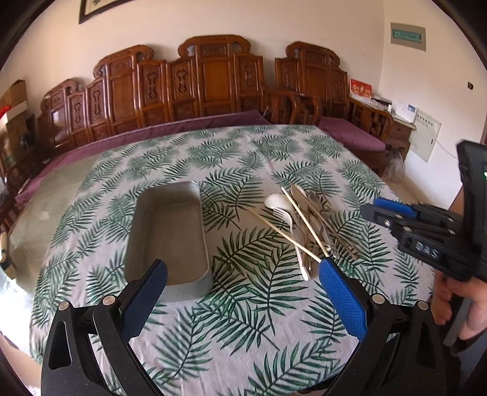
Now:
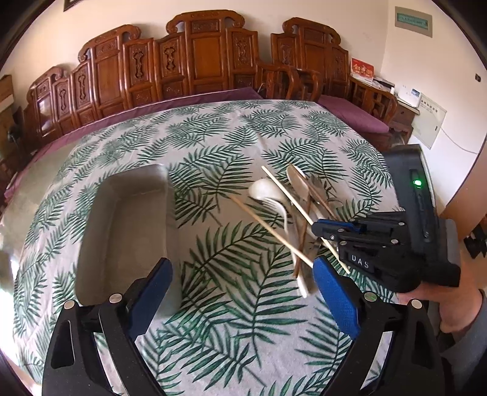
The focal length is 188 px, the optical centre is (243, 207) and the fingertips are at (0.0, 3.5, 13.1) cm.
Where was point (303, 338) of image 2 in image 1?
[306, 311]
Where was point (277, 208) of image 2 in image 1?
[284, 216]
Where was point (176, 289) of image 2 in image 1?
[209, 276]
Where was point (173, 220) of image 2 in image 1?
[203, 226]
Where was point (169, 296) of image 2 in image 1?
[203, 281]
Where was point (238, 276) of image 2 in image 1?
[256, 265]
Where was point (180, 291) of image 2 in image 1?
[211, 277]
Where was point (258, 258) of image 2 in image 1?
[270, 253]
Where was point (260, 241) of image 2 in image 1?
[271, 241]
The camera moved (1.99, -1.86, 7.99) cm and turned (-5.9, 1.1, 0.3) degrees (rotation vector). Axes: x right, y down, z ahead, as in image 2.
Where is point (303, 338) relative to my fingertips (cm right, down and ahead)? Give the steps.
Same point in image 1: (306, 311)
Lens distortion: too large to triangulate
Estimated depth ≈ 15.6 cm
Right of the camera ≈ 6.5 cm
Down from the camera ≈ 14.0 cm
Offset = (right, down, depth) − fingertips = (6.5, 14.0, 15.6) − (0.0, 3.5, 13.1) = (6.5, 10.5, 2.5) cm
Would the fingertips close on that exact spot? no
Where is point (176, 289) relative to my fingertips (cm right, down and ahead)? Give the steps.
Same point in image 1: (209, 276)
Lens distortion: too large to triangulate
Estimated depth ≈ 17.1 cm
Right of the camera ≈ -6.9 cm
Down from the camera ≈ 8.5 cm
Offset = (right, down, depth) − fingertips = (-6.9, 8.5, 17.1) − (0.0, 3.5, 13.1) = (-6.9, 5.0, 4.0) cm
Would the fingertips close on that exact spot? no
